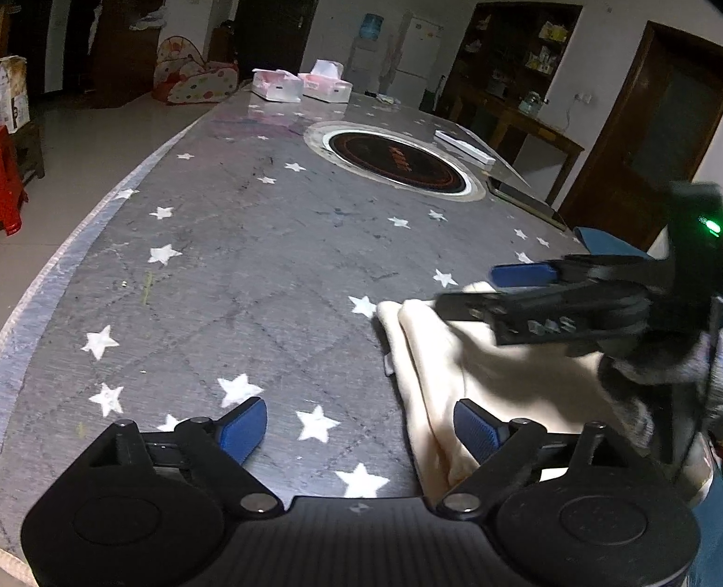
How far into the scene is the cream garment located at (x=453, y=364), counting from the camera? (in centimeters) Around 19.4 cm
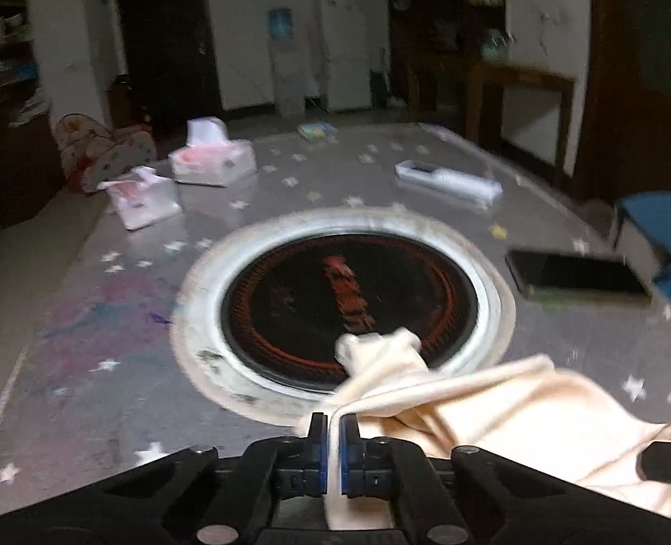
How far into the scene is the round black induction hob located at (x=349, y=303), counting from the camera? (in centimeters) Around 34.8 cm
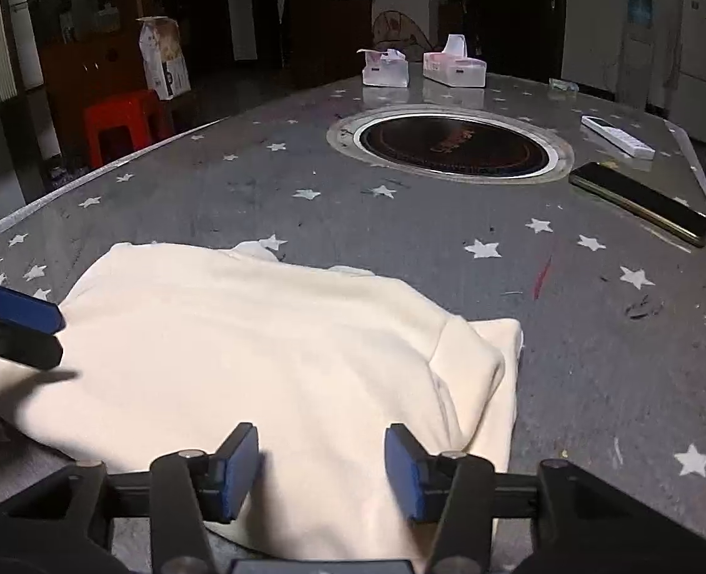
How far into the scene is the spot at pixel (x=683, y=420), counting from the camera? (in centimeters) Around 20.1 cm
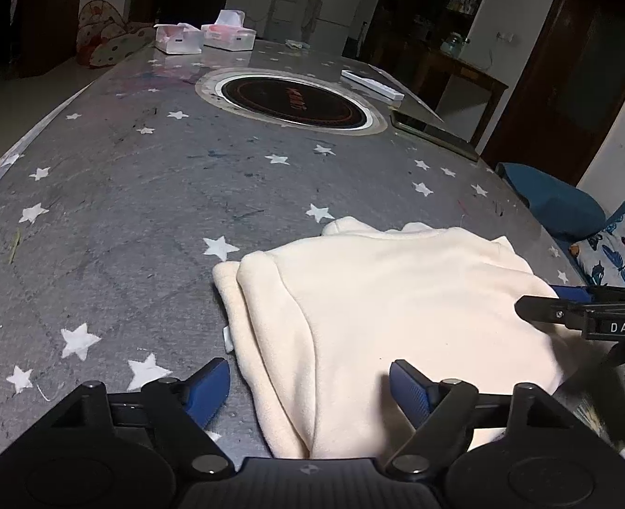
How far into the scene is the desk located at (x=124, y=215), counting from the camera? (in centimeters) Around 22.4 cm
